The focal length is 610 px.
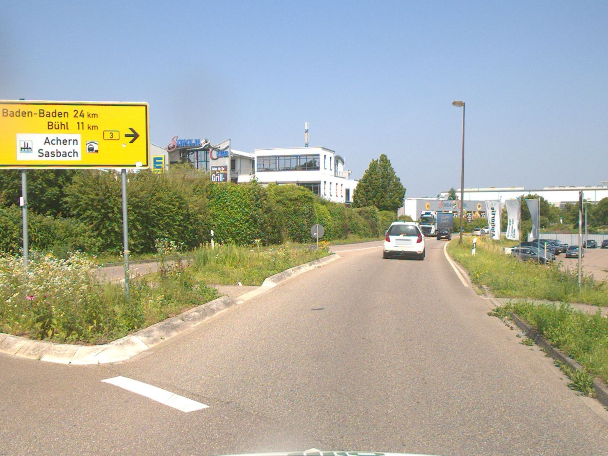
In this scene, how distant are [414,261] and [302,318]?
14.4 meters

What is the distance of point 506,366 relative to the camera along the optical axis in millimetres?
6744

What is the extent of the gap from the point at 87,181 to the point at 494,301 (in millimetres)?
17511

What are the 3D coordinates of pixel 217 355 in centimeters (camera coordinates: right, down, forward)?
(-104, 146, 741)

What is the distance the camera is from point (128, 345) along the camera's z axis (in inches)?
297

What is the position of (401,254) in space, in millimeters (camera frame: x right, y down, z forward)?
(4509, 1148, 28343)

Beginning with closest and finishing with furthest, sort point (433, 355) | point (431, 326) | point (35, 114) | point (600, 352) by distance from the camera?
1. point (600, 352)
2. point (433, 355)
3. point (431, 326)
4. point (35, 114)

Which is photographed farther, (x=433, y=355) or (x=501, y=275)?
(x=501, y=275)

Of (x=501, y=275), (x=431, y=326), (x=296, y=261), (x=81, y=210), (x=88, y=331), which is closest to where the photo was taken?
(x=88, y=331)

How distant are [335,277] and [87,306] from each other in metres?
8.97

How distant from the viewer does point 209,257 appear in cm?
1765

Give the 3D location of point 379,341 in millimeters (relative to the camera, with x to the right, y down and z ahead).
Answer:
(989, 1412, 7997)

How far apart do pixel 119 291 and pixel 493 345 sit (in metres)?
6.09

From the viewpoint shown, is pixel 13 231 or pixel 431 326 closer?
pixel 431 326

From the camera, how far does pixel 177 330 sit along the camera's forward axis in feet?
29.2

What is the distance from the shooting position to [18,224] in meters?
21.3

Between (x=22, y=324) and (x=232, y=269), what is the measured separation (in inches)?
318

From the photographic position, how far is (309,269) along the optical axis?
18419mm

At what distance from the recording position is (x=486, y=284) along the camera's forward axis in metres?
14.7

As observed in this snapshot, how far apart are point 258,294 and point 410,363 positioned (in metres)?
6.27

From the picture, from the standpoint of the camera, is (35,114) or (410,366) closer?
(410,366)

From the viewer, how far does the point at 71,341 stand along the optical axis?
7413 mm

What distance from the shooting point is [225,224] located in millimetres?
32480
